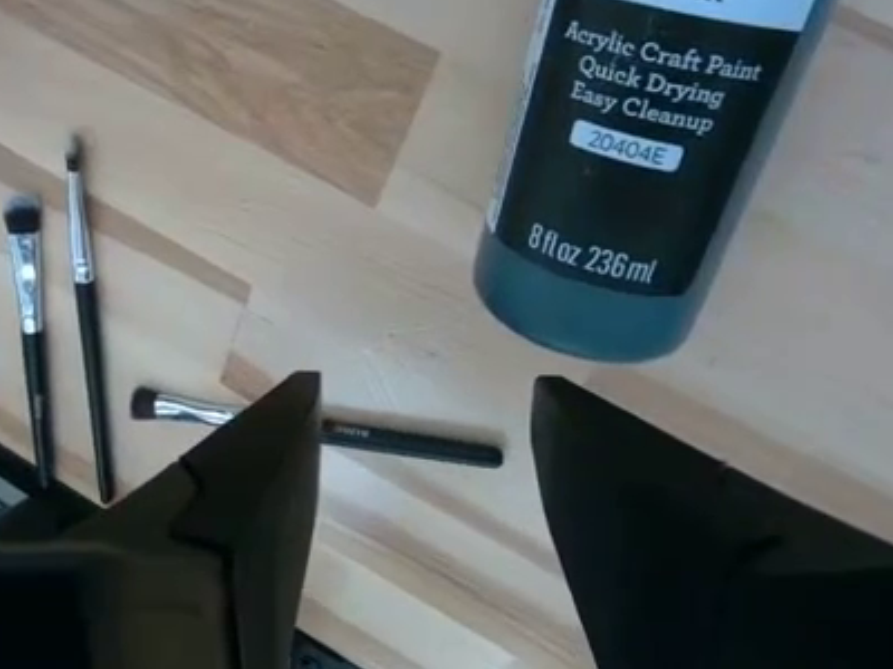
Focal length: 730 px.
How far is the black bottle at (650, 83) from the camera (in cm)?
12.7
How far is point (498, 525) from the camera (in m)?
0.23
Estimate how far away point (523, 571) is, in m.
0.24
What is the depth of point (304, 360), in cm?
23.3
